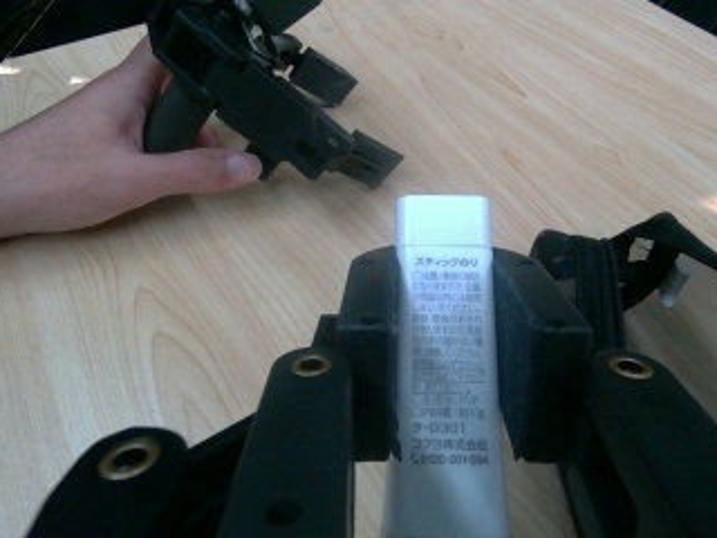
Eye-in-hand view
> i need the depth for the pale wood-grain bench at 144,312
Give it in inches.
9.5 inches
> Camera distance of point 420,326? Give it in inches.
3.7 inches
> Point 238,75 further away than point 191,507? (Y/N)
Y
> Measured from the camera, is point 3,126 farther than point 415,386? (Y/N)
Y
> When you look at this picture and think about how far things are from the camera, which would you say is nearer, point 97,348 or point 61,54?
point 97,348
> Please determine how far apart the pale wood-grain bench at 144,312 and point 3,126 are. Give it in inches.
7.6 inches
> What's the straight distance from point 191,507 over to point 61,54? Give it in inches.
16.7 inches
